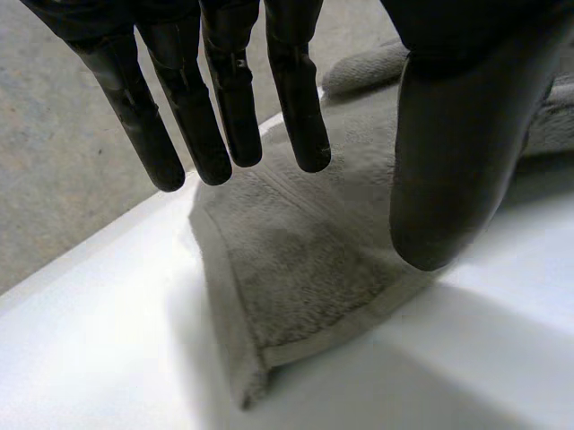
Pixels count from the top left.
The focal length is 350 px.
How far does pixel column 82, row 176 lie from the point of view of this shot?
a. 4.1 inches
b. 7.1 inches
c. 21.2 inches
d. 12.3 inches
c

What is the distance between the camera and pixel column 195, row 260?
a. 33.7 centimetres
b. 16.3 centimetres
a

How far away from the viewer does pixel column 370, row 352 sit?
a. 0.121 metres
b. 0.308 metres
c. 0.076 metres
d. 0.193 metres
d

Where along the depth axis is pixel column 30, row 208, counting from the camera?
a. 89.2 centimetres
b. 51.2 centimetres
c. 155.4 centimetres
b

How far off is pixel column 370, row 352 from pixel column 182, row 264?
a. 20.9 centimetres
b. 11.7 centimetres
a

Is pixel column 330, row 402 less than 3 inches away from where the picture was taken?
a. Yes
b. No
b

